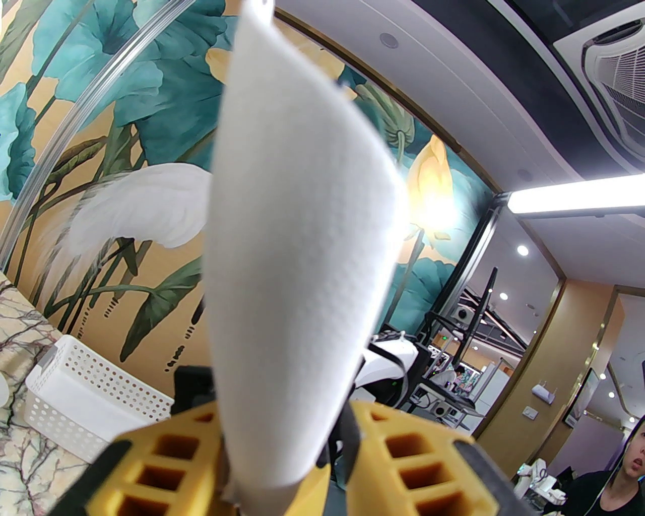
Depth of pixel (540, 125) from the viewer? Roughly is fine. Reply in plain English.
About 1.7m from the camera.
From the camera, how far is pixel (484, 80)? Roughly is fine. Reply in plain English.
Around 1.6m.
Say how far pixel (484, 80) is from pixel (540, 125). Roughly is fine. Reply in plain English.
Around 0.5m.
How distant is pixel (21, 338) from pixel (175, 195)? Roughly is fine. Reply in plain English.
That's roughly 0.5m.
Check: pixel (504, 264) nearer than 7m to camera?
Yes.
What's the spatial distance between pixel (504, 264) and pixel (455, 84)? Roughly is fine. Reply in plain English.
About 2.4m.
Find the distance between pixel (130, 129) and the camera. Roughly is fine. Reply in plain English.
Roughly 0.7m.
